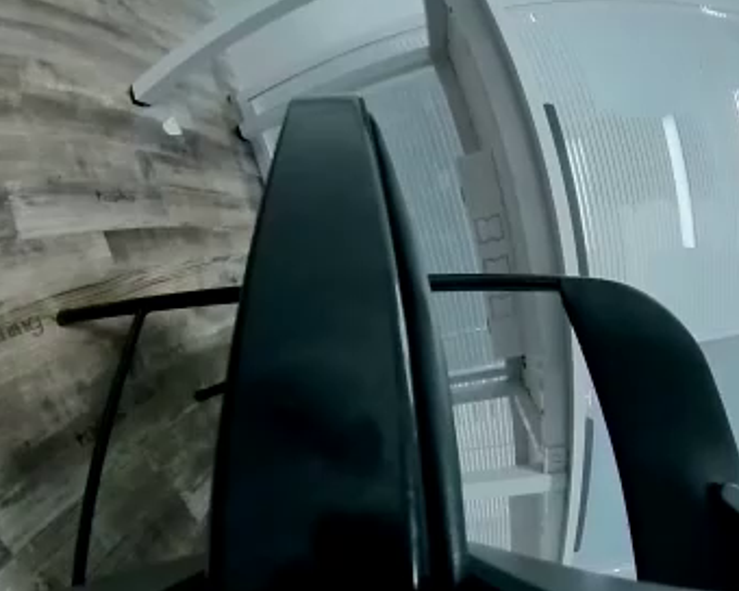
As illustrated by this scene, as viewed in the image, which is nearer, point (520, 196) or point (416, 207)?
point (520, 196)

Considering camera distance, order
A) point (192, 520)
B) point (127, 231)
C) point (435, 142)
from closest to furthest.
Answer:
1. point (192, 520)
2. point (127, 231)
3. point (435, 142)

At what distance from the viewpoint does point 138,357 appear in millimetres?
509

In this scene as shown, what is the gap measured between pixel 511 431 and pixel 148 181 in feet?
4.470

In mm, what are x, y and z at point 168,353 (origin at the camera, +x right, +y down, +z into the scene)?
(-401, 98, 580)

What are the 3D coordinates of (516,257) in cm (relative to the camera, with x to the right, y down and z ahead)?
(39.7, -11.5, 89.0)

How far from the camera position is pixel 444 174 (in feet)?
3.608

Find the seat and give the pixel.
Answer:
(331,383)

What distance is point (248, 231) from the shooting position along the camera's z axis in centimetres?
102.0

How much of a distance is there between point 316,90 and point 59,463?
4.097 ft

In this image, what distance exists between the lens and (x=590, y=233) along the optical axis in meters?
1.034

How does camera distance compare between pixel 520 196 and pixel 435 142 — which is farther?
pixel 435 142

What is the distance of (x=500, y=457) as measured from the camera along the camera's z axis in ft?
3.749

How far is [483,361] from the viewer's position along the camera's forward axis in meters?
1.141

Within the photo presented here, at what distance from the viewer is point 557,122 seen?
0.987 metres

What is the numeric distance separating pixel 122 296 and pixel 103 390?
0.183 metres

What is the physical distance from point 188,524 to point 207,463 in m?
0.135

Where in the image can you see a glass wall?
(670, 142)

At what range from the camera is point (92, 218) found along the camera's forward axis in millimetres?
500
